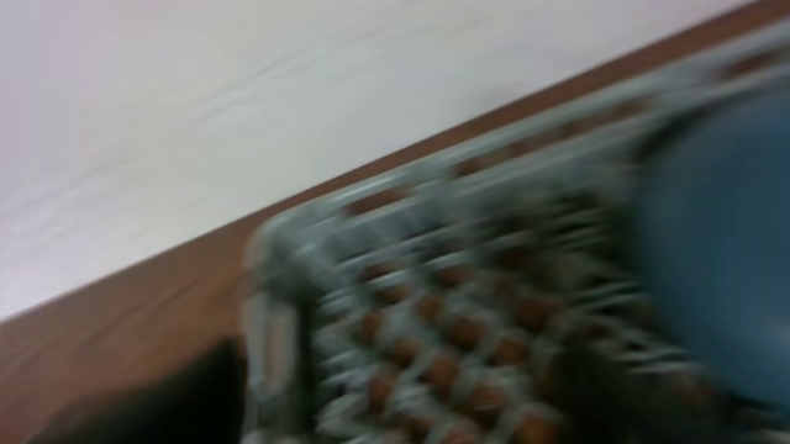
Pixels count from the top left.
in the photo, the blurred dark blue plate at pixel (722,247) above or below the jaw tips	above
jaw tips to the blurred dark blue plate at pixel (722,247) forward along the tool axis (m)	0.098
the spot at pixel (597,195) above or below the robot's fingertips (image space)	above
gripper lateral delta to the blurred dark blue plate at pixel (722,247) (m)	right: 0.159
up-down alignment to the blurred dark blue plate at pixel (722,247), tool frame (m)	down: 0.020
